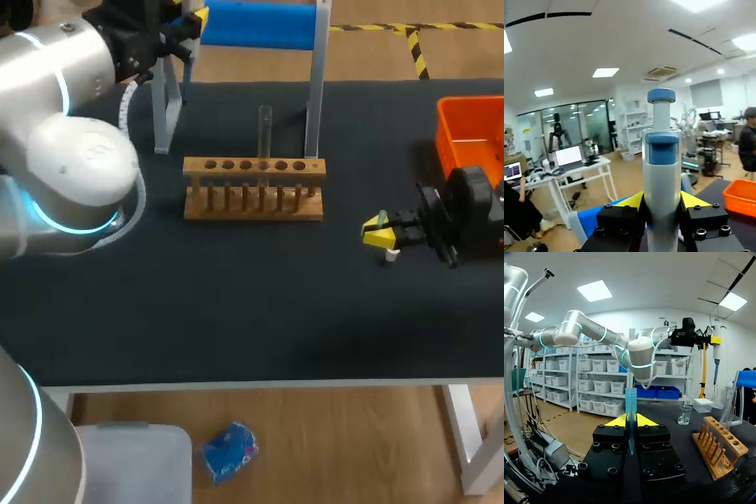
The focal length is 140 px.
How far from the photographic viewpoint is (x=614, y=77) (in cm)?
424.7

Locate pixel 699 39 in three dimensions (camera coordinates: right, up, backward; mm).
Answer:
(1202, 1721, -2129)

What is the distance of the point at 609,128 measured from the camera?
617.5 centimetres

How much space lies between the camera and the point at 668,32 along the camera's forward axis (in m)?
2.019

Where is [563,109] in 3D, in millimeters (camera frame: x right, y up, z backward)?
(-2767, 709, -5388)

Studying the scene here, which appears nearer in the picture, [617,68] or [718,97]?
[617,68]

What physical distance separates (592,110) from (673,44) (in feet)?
14.422

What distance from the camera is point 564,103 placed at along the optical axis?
5.391m

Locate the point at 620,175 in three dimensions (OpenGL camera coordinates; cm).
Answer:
(-25.6, -115.0, -318.7)

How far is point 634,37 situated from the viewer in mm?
2150

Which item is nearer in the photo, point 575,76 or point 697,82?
point 575,76

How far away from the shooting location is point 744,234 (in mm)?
253

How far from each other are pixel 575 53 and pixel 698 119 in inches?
122.92

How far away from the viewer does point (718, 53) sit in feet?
8.578

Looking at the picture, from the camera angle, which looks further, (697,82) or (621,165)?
(697,82)

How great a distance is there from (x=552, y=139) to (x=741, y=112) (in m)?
5.253

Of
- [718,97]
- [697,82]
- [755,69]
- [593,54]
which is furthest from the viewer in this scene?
[697,82]

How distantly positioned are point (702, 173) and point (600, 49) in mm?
3087

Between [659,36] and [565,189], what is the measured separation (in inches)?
143.65

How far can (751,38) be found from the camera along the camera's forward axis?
5.190 feet

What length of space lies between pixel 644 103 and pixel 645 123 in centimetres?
75.7

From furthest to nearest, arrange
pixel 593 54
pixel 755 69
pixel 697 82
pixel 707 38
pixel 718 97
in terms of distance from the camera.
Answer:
1. pixel 697 82
2. pixel 718 97
3. pixel 755 69
4. pixel 593 54
5. pixel 707 38

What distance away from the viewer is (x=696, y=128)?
2.942m
